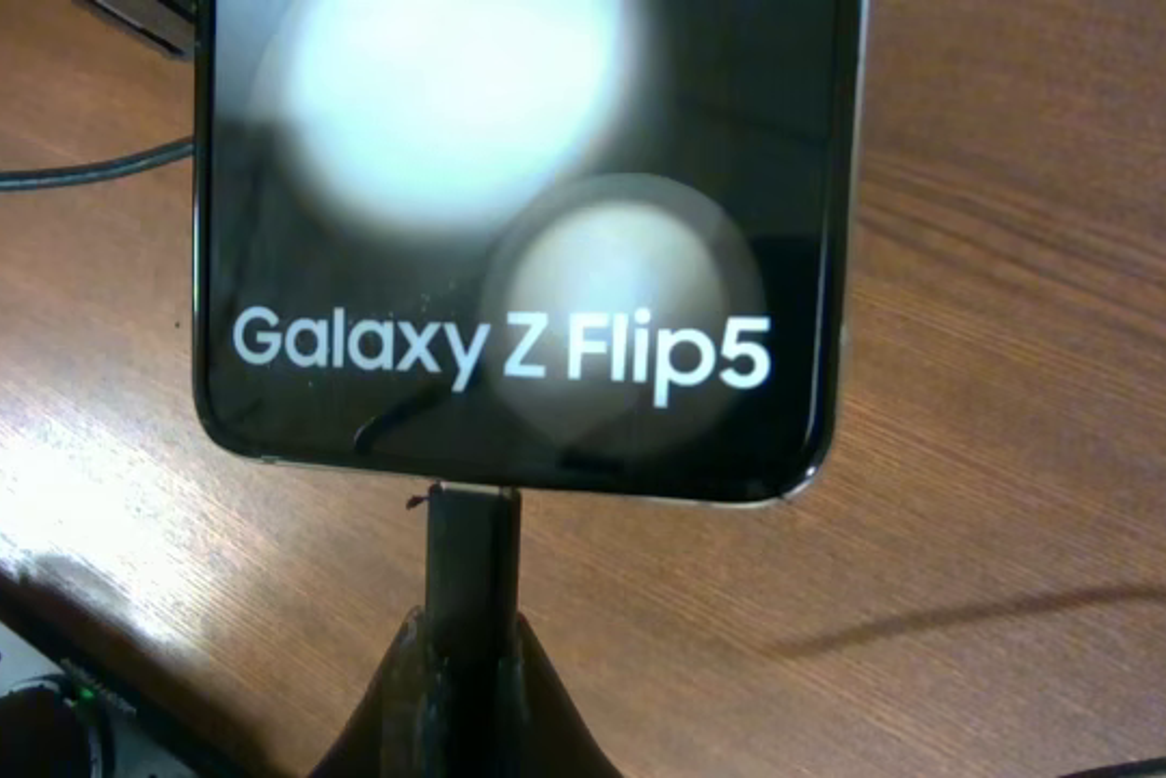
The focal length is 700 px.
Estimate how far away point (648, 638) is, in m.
0.284
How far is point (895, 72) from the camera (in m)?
0.299
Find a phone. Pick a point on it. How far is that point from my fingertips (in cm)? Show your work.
Where the fingertips would meet: at (478, 645), depth ≈ 9.5 cm
Phone: at (508, 217), depth ≈ 7.2 cm
Ahead = object depth − fingertip depth = 7.2 − 9.5 = -2.3 cm
Right of the fingertips ≈ 0.3 cm
Down from the fingertips ≈ -5.2 cm
Straight-line distance = √(ahead² + right² + down²) = √((-2.3)² + 0.3² + (-5.2)²) = 5.7 cm
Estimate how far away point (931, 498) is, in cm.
26.8
